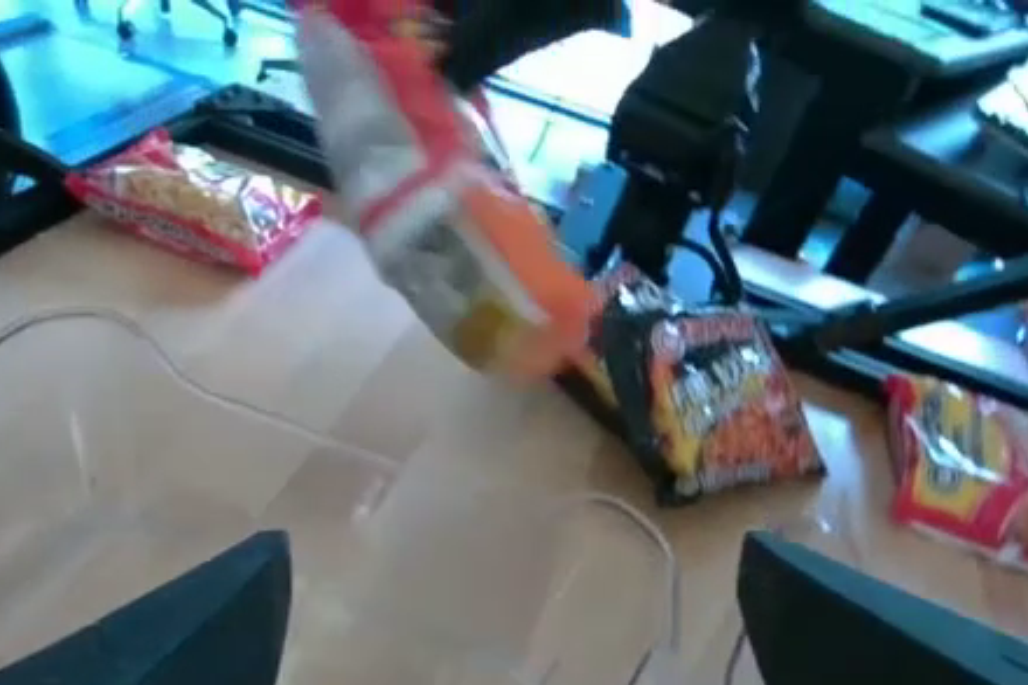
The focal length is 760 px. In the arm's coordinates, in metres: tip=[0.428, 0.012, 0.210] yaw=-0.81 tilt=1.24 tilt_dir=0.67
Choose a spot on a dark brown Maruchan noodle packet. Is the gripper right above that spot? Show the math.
Dark brown Maruchan noodle packet: pixel (706, 396)
Where the gripper would land: below the picture
Gap right in the picture ≈ 0.171 m
Gap up in the picture ≈ 0.261 m
Picture right, in the arm's axes = (cos(yaw), sin(yaw)) = (cos(-0.81), sin(-0.81)) = (0.689, -0.724)
Picture up, in the arm's axes = (-sin(yaw), cos(yaw)) = (0.724, 0.689)
Move = gap right · picture right + gap up · picture up = 0.171 · (0.689, -0.724) + 0.261 · (0.724, 0.689) = (0.307, 0.056) m
Target = tip + move = (0.428, 0.012) + (0.307, 0.056) = (0.735, 0.068) m
Distance to move = √(0.307² + 0.056²) = 0.312 m
Lined up (within 0.02 m)? 0.312 ≥ 0.02, so no
